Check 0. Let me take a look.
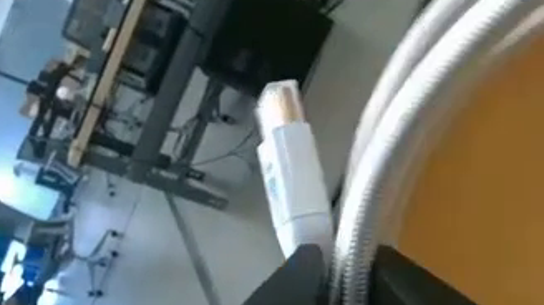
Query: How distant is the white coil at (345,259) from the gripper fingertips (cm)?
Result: 1.5 cm
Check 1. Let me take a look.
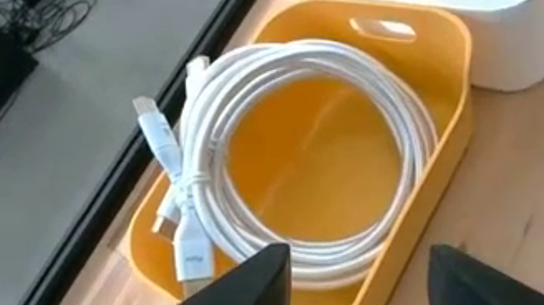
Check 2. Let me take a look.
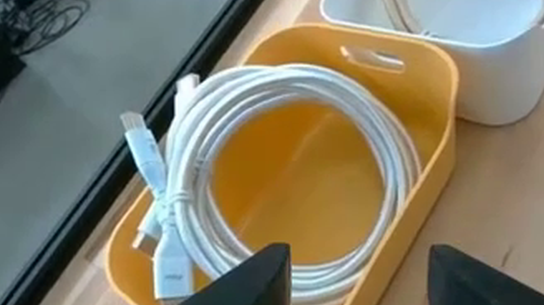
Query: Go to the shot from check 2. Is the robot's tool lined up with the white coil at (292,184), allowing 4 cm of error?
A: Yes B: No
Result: B: No
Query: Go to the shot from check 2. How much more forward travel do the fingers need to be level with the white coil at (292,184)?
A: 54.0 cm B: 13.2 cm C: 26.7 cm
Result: C: 26.7 cm
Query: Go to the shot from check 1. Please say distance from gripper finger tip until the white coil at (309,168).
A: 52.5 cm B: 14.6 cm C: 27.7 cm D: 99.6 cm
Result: C: 27.7 cm
